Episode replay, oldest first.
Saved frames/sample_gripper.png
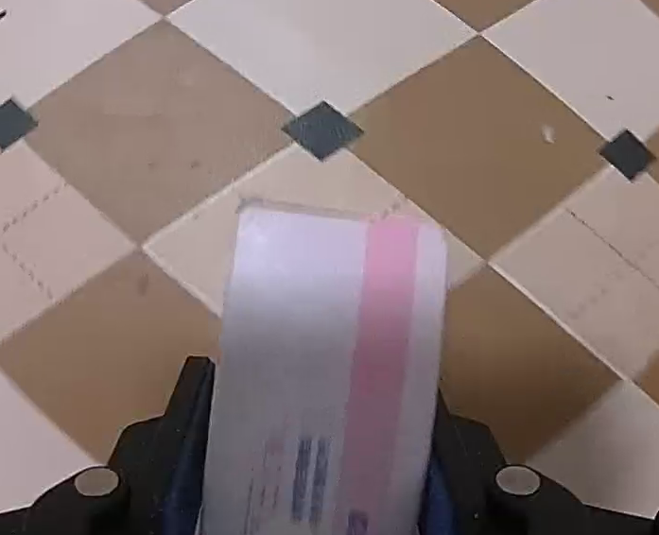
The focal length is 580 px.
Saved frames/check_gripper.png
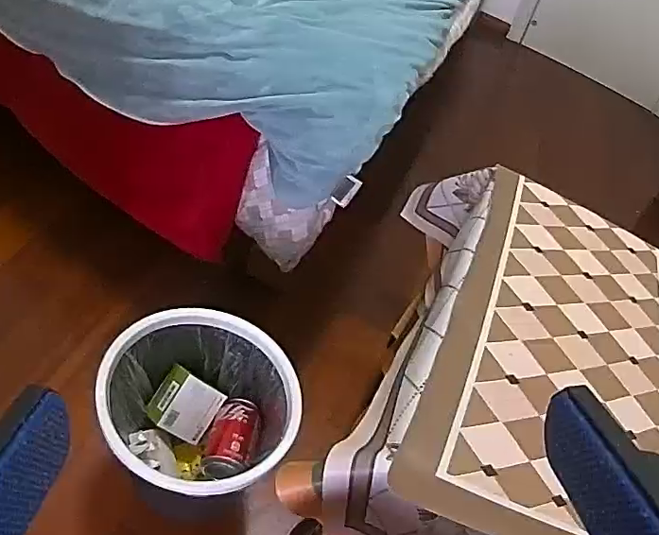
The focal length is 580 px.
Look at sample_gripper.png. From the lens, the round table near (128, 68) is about 13.4 centimeters away.
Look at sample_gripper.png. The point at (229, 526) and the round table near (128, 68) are 11.0 centimeters apart.
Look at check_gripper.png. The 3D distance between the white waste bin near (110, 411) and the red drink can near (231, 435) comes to 16.7 centimeters.
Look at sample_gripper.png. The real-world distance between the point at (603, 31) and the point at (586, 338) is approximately 8.6 centimeters.
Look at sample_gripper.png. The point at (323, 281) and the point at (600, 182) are 8.9 centimeters apart.
